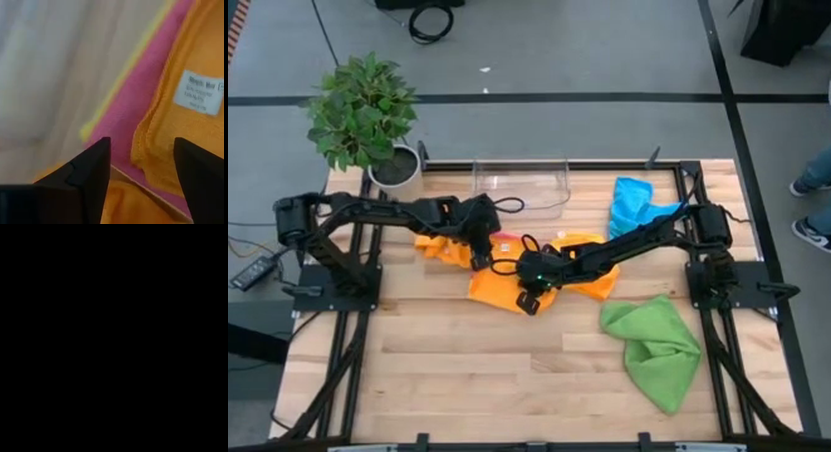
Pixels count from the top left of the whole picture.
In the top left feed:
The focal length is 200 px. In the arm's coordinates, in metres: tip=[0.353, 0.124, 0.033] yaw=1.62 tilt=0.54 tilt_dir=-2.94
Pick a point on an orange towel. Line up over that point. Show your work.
Orange towel: at (145, 143)
Spot straight below the gripper: (147, 149)
Offset right in the picture ~ -0.001 m
Offset up in the picture ~ 0.003 m
Picture right, in the arm's axes = (cos(yaw), sin(yaw)) = (cos(1.62), sin(1.62)) = (-0.049, 0.999)
Picture up, in the arm's axes = (-sin(yaw), cos(yaw)) = (-0.999, -0.049)
Move = offset right * picture right + offset up * picture up = -0.001 * (-0.049, 0.999) + 0.003 * (-0.999, -0.049) = (-0.003, -0.001) m
New position = tip + move = (0.353, 0.124) + (-0.003, -0.001) = (0.350, 0.123) m
Distance to move = sqrt((-0.003)**2 + (-0.001)**2) = 0.003 m
Lined up before moving (within 0.02 m)? 0.003 < 0.02, so yes
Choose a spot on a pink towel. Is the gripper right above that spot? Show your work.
Pink towel: at (136, 87)
Spot straight below the gripper: (147, 149)
Offset right in the picture ~ -0.007 m
Offset up in the picture ~ 0.041 m
Picture right, in the arm's axes = (cos(yaw), sin(yaw)) = (cos(1.62), sin(1.62)) = (-0.049, 0.999)
Picture up, in the arm's axes = (-sin(yaw), cos(yaw)) = (-0.999, -0.049)
Move = offset right * picture right + offset up * picture up = -0.007 * (-0.049, 0.999) + 0.041 * (-0.999, -0.049) = (-0.041, -0.009) m
New position = tip + move = (0.353, 0.124) + (-0.041, -0.009) = (0.312, 0.115) m
Distance to move = sqrt((-0.041)**2 + (-0.009)**2) = 0.042 m
Lined up (within 0.02 m)? 0.042 >= 0.02, so no
